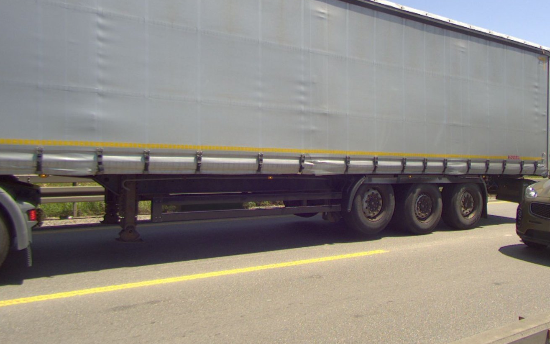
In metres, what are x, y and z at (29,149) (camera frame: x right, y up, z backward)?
(-2.66, 0.24, -4.53)

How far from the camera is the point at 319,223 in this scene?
838 centimetres

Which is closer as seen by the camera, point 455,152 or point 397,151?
point 397,151

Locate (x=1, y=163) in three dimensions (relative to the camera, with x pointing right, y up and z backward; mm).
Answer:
(-2870, 90, -4413)

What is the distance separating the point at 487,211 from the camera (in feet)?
29.1

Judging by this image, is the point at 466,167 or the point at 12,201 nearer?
the point at 12,201

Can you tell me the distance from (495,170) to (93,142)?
8.04 meters

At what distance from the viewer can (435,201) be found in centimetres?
806

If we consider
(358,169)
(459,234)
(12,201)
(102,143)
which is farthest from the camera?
(459,234)

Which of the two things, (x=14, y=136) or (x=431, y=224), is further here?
(x=431, y=224)

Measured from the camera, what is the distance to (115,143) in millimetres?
4944

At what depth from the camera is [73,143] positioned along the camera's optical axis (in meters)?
4.80

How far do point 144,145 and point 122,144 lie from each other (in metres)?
0.30

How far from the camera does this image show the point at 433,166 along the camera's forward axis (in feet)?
25.5

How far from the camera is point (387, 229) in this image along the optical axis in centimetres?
781

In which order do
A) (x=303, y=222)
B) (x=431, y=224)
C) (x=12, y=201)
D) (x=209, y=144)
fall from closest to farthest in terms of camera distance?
(x=12, y=201) < (x=209, y=144) < (x=431, y=224) < (x=303, y=222)

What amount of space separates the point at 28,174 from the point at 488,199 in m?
8.58

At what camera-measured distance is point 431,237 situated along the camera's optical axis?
23.7ft

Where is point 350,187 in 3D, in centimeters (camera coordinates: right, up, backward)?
(142, -28, -770)

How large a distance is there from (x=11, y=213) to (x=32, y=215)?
312 millimetres

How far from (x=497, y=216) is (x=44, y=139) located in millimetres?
9629

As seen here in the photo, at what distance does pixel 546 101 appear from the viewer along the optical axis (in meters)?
9.74

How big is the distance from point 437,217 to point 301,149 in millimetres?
3425
